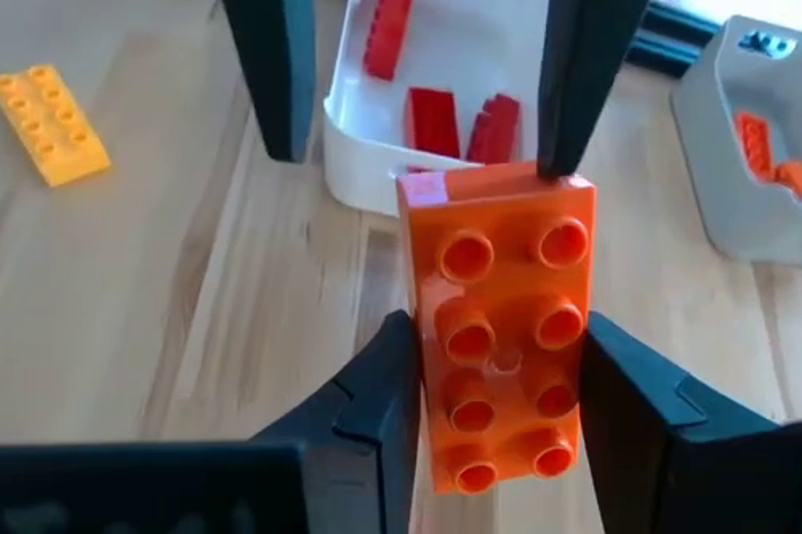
**Measure longest side of the orange-yellow block at (495, 223). I need it in cm. Answer in JSON.**
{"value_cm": 6.3}

**Does the orange-yellow block at (495, 223) fit in 5 centimetres of space side to side? Answer in JSON.**
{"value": true}

**Which is the far one, the red block at (431, 128) or the orange-yellow block at (495, 223)? Answer in JSON.**
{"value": "red block"}

